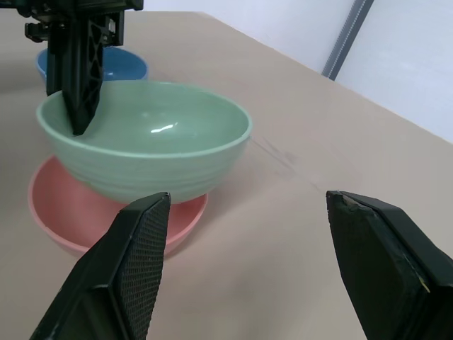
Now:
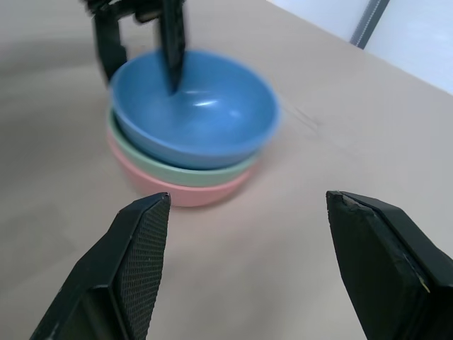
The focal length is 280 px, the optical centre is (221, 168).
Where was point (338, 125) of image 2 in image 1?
[311, 158]
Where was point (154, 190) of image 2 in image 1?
hidden
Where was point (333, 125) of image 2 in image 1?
[306, 158]
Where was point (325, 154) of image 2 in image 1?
[298, 190]
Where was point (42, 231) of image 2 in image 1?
out of view
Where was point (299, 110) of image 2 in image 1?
[272, 144]
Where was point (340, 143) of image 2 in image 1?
[314, 178]
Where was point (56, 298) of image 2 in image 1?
on the gripper
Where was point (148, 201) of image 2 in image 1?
on the gripper
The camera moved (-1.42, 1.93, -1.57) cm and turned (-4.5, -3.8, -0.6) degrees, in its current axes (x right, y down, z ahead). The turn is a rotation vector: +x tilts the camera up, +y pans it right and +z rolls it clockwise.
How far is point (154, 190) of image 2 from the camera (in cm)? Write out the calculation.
Same point in image 1: hidden, so can't triangulate
Depth ≈ 22.1 cm
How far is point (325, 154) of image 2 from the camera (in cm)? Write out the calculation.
Same point in image 1: (298, 190)
Lens distortion: small
With the camera's turn undone = (298, 190) rotated by (4.5, 3.8, 0.6) degrees = (318, 169)
Parallax in y = 169 − 154 = 15 px
Pixels from centre = 169 − 168 = 1 px
Depth = (focal length × move down − pixels from centre × move ahead) / parallax = (280 × 1.93 − 1 × (-1.57)) / 15 = (540.4 − (-1.57)) / 15 = 541.97 / 15 = 36.1 cm
